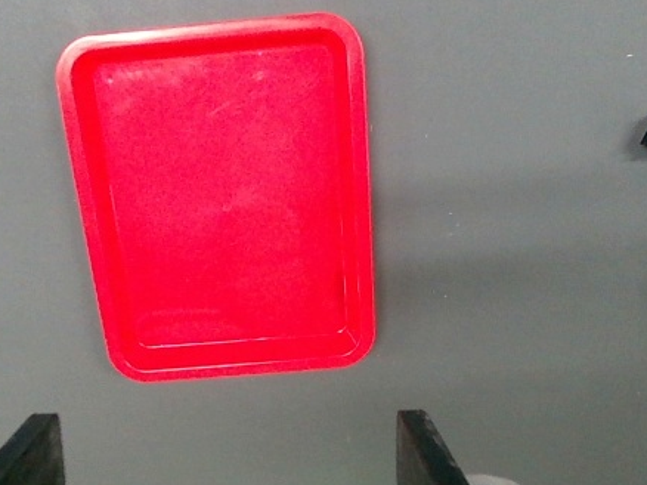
For a two-finger grasp, how wide is the red tray? Answer: approx. 26.7 cm
depth of the red tray Answer: approx. 53.5 cm
